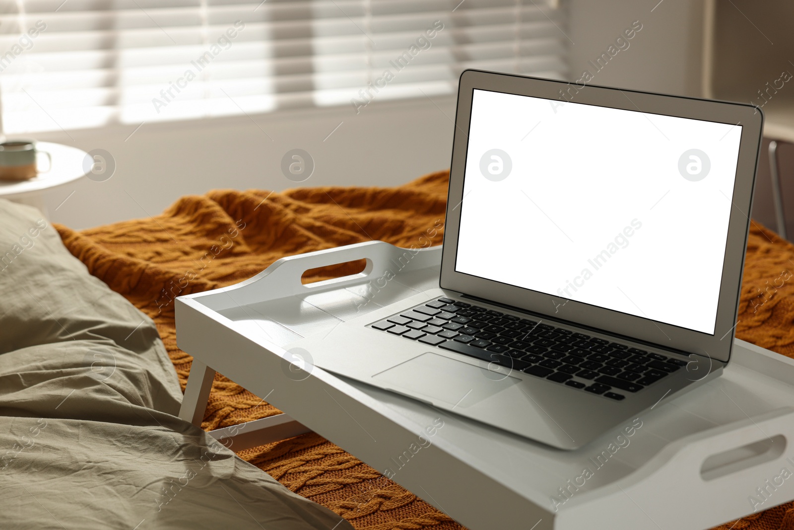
Input: Find the distance between the laptop screen bezel and the camera.
Output: about 1.102 meters
Input: How far does the laptop seen at [571, 261] lie from the point of view of this shot?
Output: about 1.125 meters
Input: How far does the laptop keyboard lie from the point of view of this shot?
Output: about 1.051 meters
Input: Depth to the blank white laptop screen, please.
Output: about 1.102 meters
Input: How far does point [460, 166] lie from the point of view of this shot?
Output: about 1.205 meters
Input: Length of the straight line joining the laptop keyboard seen at [532, 348] and the laptop screen bezel seen at [590, 311]?
Output: about 0.084 meters
Input: Estimate depth: point [626, 230].
Output: about 1.082 meters
Input: Compute the norm of the vector from the blank white laptop screen seen at [598, 204] to the laptop seen at [571, 261].
Output: about 0.060 meters
